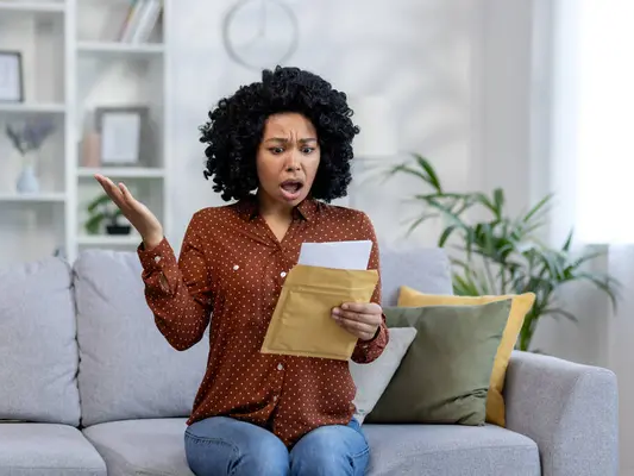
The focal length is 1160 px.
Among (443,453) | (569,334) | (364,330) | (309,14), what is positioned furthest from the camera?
(309,14)

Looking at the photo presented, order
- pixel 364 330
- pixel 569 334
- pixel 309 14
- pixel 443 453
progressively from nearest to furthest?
1. pixel 364 330
2. pixel 443 453
3. pixel 569 334
4. pixel 309 14

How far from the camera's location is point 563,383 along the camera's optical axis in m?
2.56

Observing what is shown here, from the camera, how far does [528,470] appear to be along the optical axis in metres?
2.52

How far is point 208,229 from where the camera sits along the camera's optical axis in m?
2.27

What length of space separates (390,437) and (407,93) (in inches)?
115

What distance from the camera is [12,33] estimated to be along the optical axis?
15.6 feet

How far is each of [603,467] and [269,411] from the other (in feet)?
2.69

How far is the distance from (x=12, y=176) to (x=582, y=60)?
7.60 feet

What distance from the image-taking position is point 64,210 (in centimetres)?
458

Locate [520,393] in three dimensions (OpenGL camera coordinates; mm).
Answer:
(473, -361, -2694)

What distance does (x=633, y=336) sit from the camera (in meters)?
3.87

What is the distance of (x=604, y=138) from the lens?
4044mm

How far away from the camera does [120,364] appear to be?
2777 mm

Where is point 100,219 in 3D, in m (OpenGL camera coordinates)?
(-0.90, 0.08, -4.80)

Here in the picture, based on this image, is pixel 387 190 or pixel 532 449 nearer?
pixel 532 449

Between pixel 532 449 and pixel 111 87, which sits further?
pixel 111 87

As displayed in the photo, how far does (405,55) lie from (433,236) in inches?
32.5

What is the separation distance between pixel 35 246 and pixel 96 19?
0.99 meters

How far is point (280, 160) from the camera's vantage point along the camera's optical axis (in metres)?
2.21

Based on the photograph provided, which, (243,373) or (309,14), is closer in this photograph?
(243,373)

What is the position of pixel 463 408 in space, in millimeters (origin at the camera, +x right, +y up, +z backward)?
(337, -393, -2670)

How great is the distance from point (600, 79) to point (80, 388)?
224 cm
